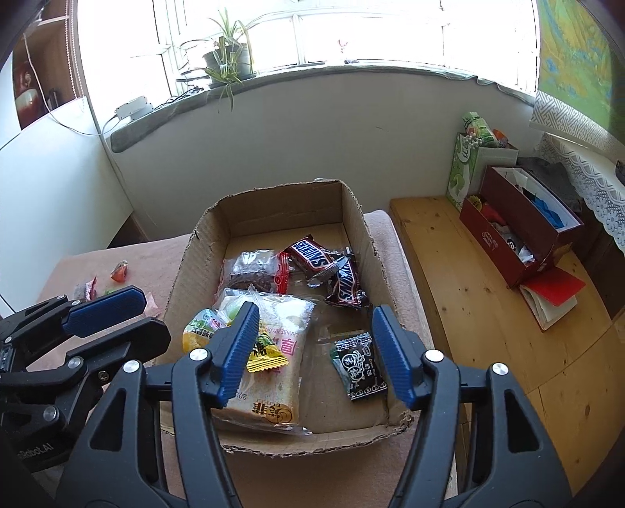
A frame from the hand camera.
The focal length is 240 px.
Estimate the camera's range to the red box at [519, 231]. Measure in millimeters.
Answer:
460 mm.
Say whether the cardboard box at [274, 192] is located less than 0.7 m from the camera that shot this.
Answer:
Yes.
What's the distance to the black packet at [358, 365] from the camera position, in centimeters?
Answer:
16.5 cm.
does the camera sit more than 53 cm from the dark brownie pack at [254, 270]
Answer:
No.
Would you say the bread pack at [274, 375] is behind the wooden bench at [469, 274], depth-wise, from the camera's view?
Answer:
No.
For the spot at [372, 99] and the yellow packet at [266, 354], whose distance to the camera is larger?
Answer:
The spot at [372, 99].
